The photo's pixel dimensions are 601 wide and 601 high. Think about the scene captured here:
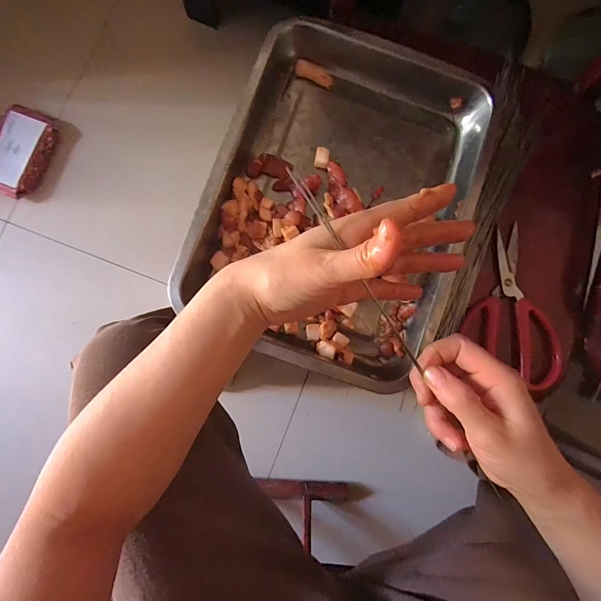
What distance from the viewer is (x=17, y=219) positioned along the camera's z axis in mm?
830

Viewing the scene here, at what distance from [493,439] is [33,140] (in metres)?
1.104

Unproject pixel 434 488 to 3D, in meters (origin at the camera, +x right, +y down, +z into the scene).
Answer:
(0.288, 0.404, 0.716)

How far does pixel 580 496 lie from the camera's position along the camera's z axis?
0.222m

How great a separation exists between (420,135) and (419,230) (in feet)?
0.668

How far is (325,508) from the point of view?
0.757 metres

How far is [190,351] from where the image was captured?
0.751 ft

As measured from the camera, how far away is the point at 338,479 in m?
0.764

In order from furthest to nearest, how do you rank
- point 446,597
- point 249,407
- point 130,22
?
point 130,22
point 249,407
point 446,597

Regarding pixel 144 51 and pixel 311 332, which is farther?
pixel 144 51

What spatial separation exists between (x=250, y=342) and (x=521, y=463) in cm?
20.1

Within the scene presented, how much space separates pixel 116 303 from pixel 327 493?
0.780 meters

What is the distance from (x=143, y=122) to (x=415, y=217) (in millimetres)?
1074

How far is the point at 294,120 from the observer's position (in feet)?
1.256

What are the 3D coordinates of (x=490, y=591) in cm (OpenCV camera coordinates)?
(19.8, 30.4, 34.8)

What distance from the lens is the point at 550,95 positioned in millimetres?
400

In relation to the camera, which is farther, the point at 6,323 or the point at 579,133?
the point at 6,323

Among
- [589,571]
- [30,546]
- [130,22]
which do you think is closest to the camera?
[30,546]

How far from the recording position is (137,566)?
296 mm

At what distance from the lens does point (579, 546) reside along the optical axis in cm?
23.6

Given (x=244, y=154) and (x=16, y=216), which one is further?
(x=16, y=216)

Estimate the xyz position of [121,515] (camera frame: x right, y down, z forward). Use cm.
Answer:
(-12.5, 14.9, 23.1)

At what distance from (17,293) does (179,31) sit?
0.856 m
